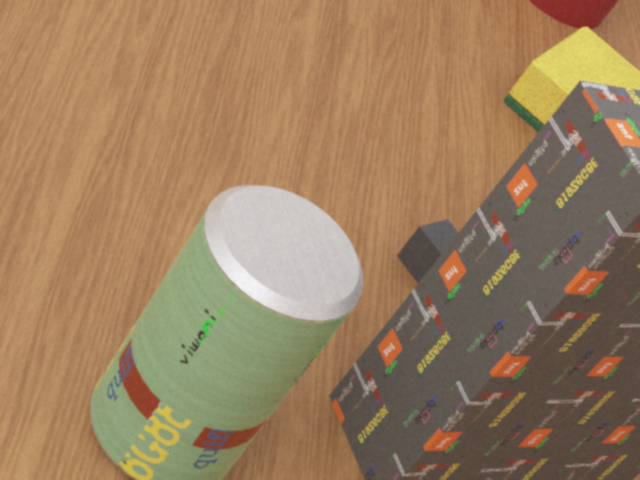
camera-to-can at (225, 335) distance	0.522 meters.
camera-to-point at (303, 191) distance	0.767 meters.
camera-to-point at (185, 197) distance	0.717 meters.
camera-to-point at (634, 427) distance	0.670 meters.
